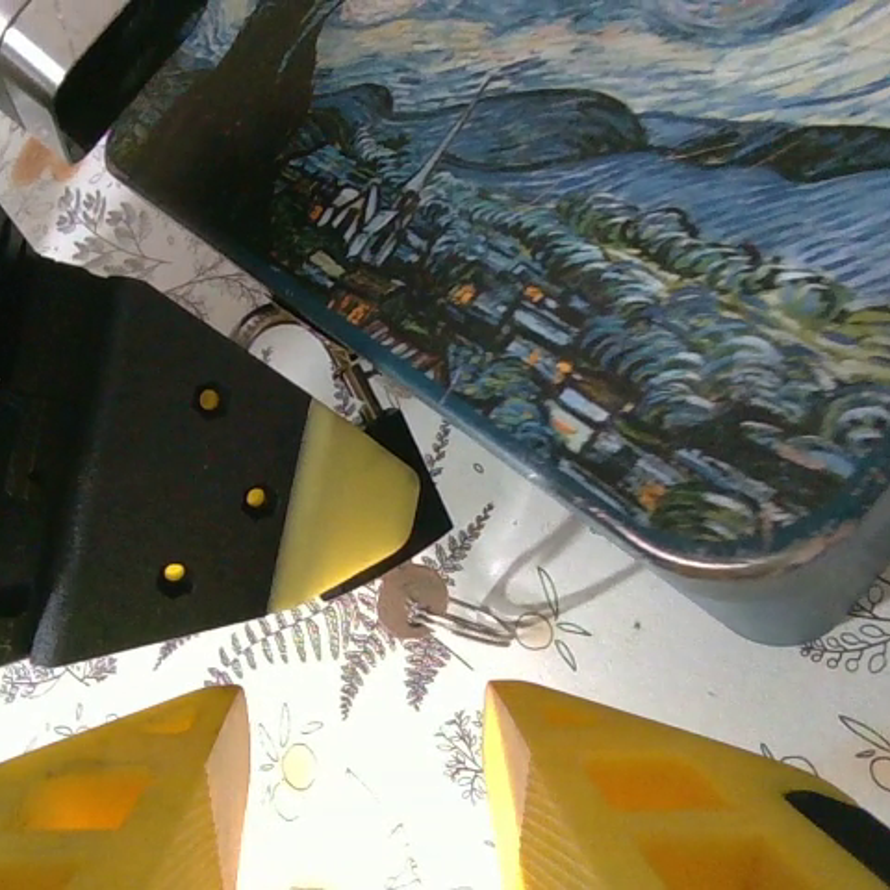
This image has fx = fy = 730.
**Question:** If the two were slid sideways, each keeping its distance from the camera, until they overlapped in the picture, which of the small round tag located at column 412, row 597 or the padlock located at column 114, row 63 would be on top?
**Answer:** the padlock

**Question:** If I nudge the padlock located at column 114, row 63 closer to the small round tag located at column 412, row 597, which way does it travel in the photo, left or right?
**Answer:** right

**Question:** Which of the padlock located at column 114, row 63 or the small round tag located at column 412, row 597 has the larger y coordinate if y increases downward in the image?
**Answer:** the small round tag

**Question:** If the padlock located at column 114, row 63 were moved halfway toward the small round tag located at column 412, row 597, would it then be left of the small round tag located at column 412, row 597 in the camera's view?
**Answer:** yes

